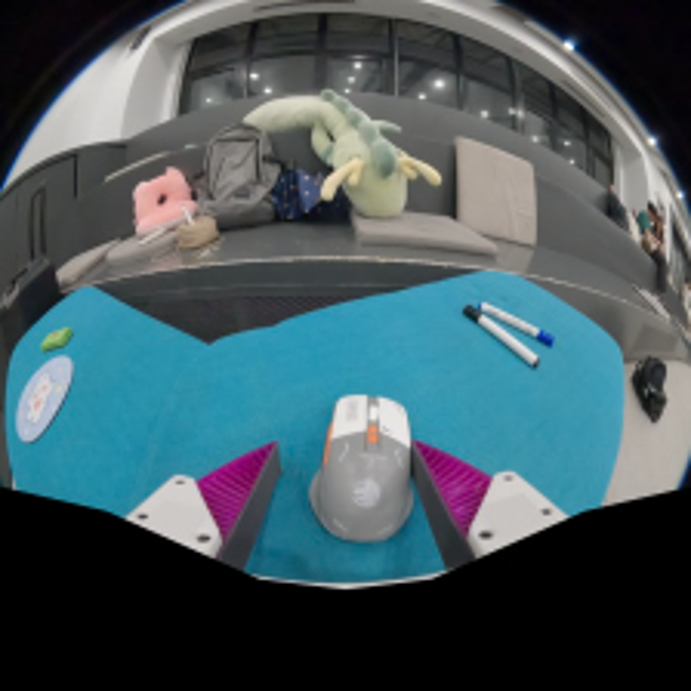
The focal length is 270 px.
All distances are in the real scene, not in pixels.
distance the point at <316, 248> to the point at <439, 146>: 81.6 cm
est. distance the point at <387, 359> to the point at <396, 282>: 38.2 cm
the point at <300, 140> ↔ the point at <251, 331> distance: 95.8 cm
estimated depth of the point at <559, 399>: 25.4 cm
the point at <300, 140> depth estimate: 85.3 cm
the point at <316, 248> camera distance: 66.6 cm
